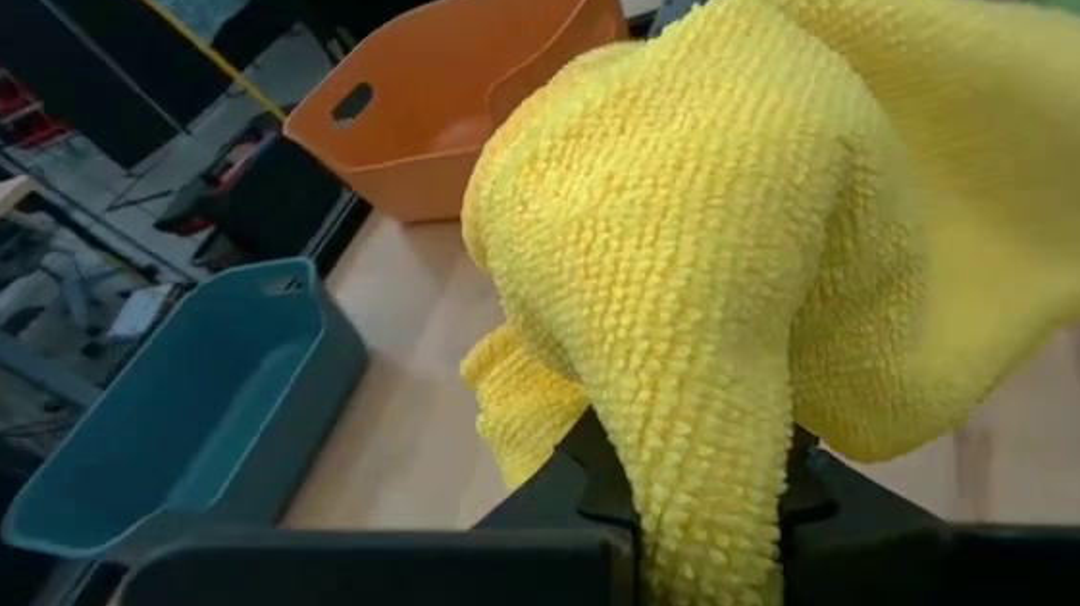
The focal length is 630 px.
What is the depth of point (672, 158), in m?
0.072
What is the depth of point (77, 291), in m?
2.797
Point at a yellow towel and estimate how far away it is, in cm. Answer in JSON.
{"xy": [815, 195], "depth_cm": 7.1}
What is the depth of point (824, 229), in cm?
7.5
